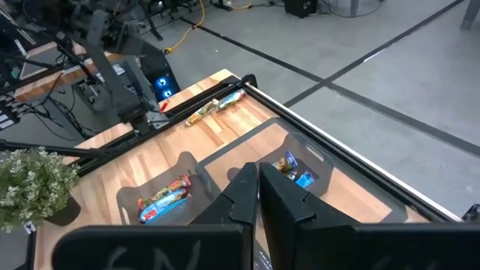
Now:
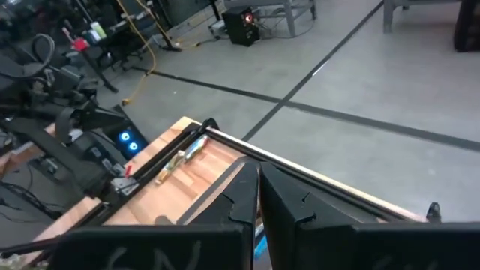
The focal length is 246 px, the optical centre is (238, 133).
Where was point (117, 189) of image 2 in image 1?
[149, 121]
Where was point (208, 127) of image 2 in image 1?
[246, 83]
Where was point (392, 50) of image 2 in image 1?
[464, 51]
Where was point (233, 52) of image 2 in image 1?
[285, 22]
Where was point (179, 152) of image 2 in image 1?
[214, 100]
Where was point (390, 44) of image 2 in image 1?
[464, 43]
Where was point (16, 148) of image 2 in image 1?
[66, 69]
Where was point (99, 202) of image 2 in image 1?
[130, 129]
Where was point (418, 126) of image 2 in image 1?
[469, 138]
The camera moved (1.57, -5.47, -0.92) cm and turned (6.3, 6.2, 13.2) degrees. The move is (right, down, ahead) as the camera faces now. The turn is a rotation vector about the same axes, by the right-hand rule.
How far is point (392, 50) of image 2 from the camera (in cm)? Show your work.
In image 1: (464, 51)
Lens distortion: small
With the camera's turn undone = (464, 51) rotated by (-6.3, -6.2, -13.2) degrees = (394, 45)
Disparity in y = 45 - 50 = -5 px, too small to triangulate
Depth ~ 242.2 cm
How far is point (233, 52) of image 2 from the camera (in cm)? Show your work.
In image 1: (285, 22)
Lens distortion: small
With the camera's turn undone = (285, 22) rotated by (-6.3, -6.2, -13.2) degrees = (235, 49)
Disparity in y = 49 - 52 = -3 px, too small to triangulate
Depth ~ 366.9 cm
